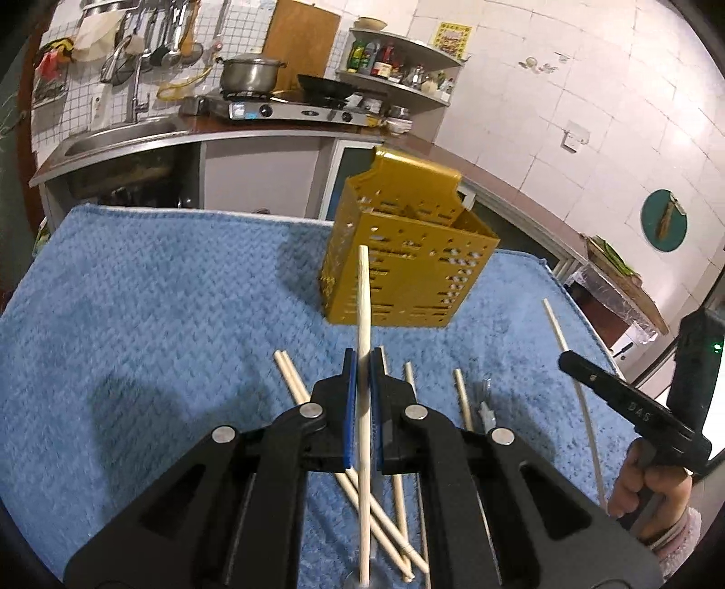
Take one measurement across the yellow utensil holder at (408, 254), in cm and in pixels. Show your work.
Real size ~ 18.3 cm
Opposite edges: (389, 327), (435, 163)
Size in pixels = sqrt((435 - 389)**2 + (327 - 163)**2) = 170 px
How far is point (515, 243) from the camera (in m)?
1.054
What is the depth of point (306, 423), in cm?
7.2
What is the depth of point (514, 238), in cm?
105.0
